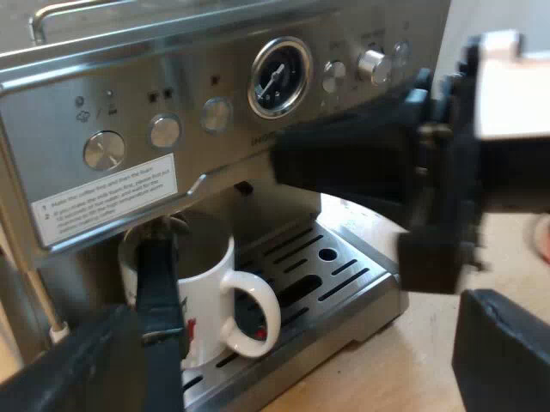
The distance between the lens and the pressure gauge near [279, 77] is 29 cm.
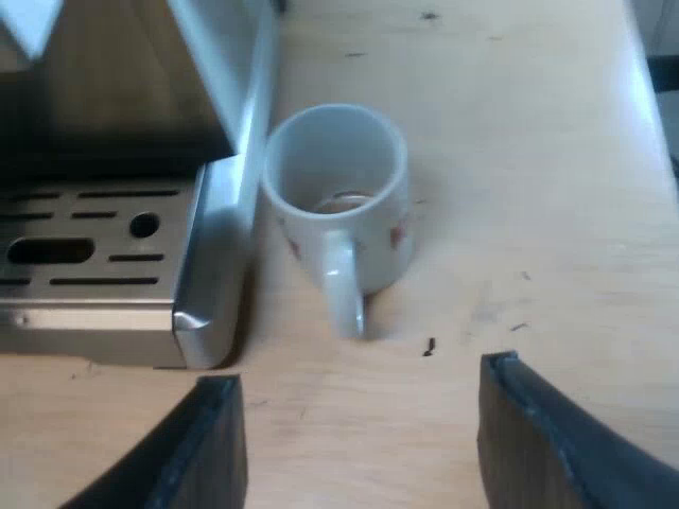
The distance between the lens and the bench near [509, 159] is 46 cm.
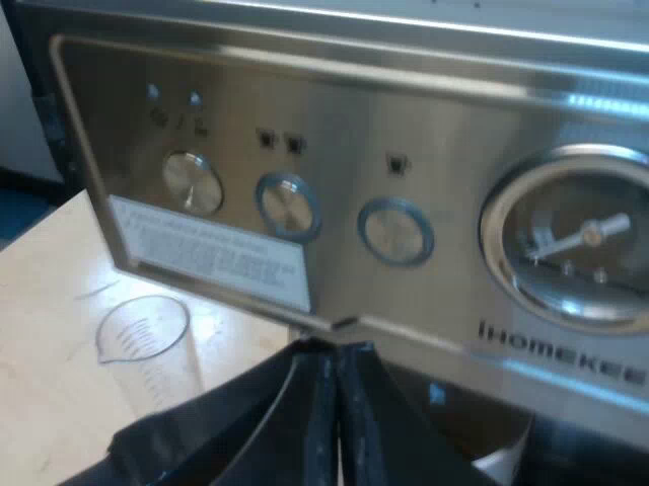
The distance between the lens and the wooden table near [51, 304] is 54 cm.
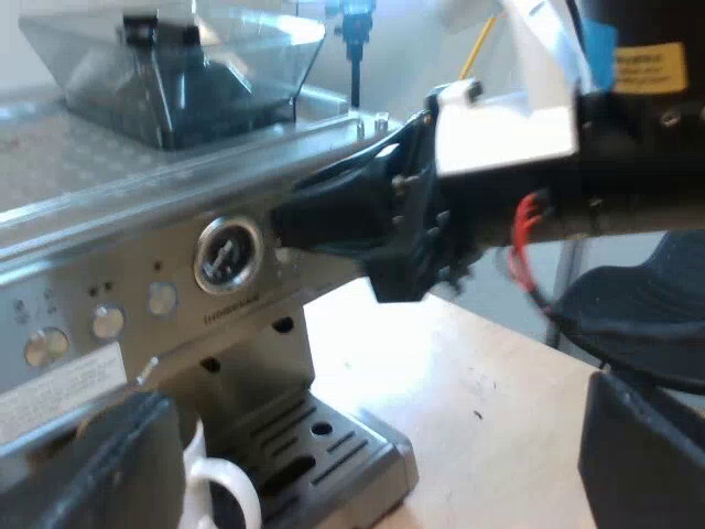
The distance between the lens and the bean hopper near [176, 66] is 37 cm.
